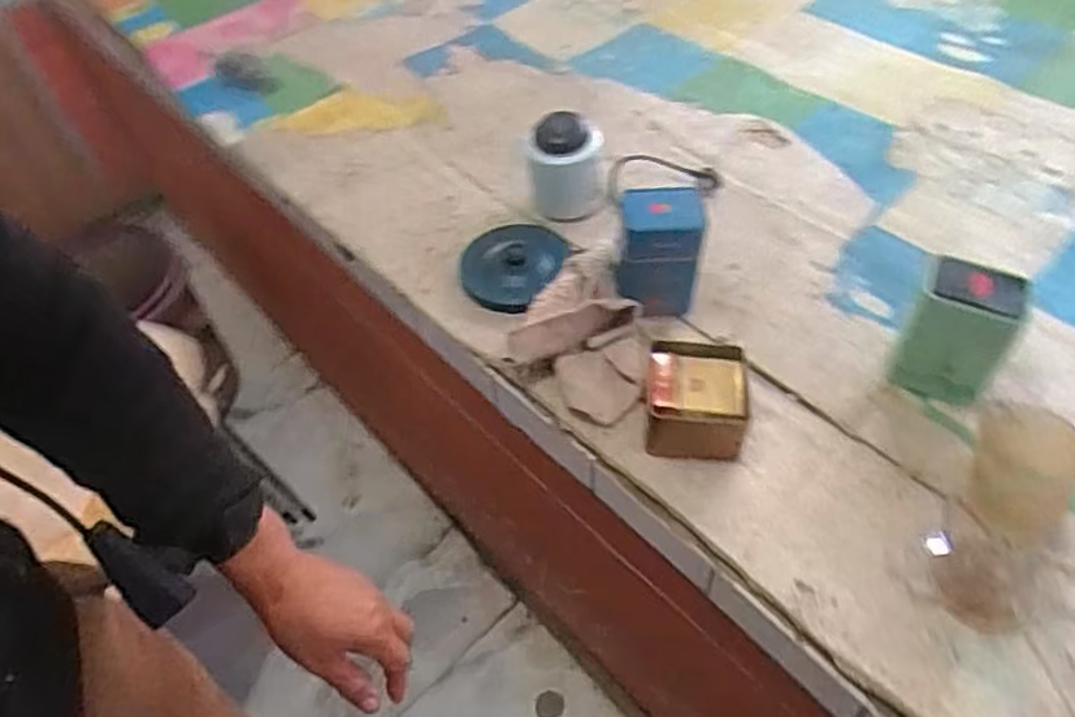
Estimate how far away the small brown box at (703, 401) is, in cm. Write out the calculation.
Edge pixels: (695, 341), (695, 460)
Real size ~ 11.7 cm
Size in the image = 460 - 341 = 119 px
Focal length ~ 770 px
Depth = focal length * real size / size in the image = 770 * 11.7 / 119 = 75.7 cm
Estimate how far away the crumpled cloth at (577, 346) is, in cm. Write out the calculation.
Edge pixels: (614, 246), (515, 367)
Real size ~ 16.9 cm
Size in the image = sqrt((614 - 515)**2 + (367 - 246)**2) = 156 px
Depth = focal length * real size / size in the image = 770 * 16.9 / 156 = 83.4 cm
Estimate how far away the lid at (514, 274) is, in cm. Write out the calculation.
Edge pixels: (460, 256), (569, 255)
Real size ~ 13.1 cm
Size in the image = sqrt((569 - 460)**2 + (256 - 255)**2) = 109 px
Depth = focal length * real size / size in the image = 770 * 13.1 / 109 = 92.5 cm
